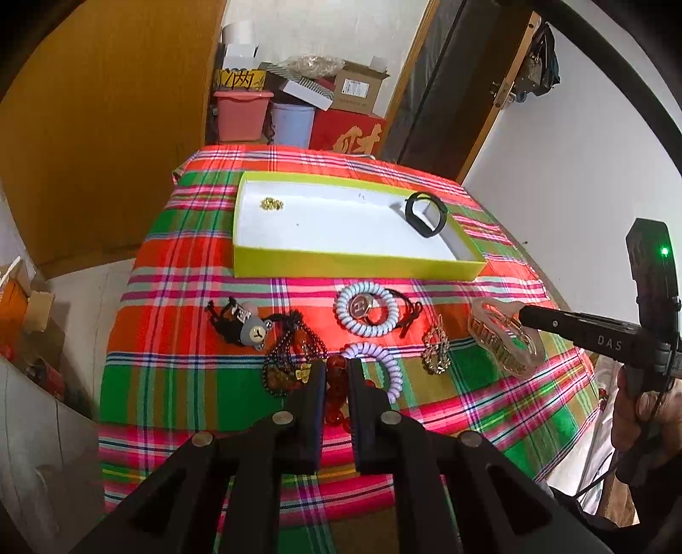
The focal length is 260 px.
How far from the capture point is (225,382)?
15.1cm

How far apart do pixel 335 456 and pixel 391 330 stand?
11.1cm

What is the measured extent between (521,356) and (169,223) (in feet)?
1.206

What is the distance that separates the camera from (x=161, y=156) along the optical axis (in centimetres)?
57.1

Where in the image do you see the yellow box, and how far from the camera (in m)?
[358, 264], 0.234 m

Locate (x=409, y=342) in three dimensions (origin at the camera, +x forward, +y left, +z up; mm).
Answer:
(215, -58, -55)

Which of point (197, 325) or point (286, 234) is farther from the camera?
point (286, 234)

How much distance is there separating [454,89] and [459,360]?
2.161m

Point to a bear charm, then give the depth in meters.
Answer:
(255,335), 0.164 meters

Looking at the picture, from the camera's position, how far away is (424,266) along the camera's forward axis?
0.259 meters

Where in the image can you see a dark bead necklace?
[294,345]

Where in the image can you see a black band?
(426, 212)

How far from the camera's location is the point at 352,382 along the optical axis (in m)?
0.098

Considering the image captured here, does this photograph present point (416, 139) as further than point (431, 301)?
Yes

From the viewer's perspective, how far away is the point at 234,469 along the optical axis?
58 millimetres

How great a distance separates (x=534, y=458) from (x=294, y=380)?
0.237 m

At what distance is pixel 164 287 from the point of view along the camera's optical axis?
18.4 centimetres

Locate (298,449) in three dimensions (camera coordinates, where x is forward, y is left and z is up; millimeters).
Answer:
(64, 12, -50)

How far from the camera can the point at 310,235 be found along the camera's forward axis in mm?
276

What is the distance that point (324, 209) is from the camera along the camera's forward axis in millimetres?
320

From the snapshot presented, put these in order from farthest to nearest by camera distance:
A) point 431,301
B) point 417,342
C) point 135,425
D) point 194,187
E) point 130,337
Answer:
1. point 194,187
2. point 431,301
3. point 417,342
4. point 130,337
5. point 135,425

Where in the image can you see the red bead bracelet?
[333,386]
